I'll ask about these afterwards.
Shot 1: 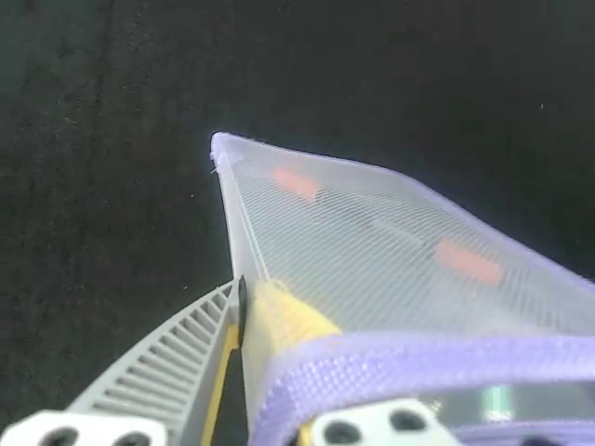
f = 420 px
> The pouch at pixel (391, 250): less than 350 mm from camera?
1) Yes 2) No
1) Yes
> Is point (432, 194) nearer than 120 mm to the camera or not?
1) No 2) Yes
1) No
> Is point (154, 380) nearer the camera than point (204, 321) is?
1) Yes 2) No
1) Yes
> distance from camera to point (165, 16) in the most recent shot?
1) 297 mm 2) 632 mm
1) 297 mm
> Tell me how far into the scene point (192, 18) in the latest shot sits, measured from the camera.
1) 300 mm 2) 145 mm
1) 300 mm
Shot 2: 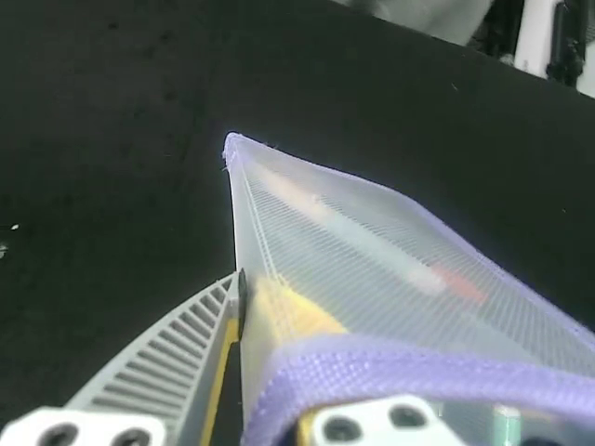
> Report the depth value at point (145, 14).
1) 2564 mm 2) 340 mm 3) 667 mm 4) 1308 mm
2) 340 mm
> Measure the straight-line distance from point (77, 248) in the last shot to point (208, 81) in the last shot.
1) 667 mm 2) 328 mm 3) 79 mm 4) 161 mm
4) 161 mm
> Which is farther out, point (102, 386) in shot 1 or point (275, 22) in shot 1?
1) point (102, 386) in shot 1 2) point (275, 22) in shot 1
2) point (275, 22) in shot 1
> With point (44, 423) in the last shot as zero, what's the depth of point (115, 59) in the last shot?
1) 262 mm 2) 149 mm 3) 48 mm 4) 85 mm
1) 262 mm
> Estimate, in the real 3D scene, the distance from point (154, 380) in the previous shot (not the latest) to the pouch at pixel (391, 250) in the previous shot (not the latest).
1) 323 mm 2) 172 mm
2) 172 mm
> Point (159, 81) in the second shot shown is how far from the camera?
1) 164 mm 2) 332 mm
2) 332 mm
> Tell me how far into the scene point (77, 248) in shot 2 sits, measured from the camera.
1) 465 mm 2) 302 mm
2) 302 mm
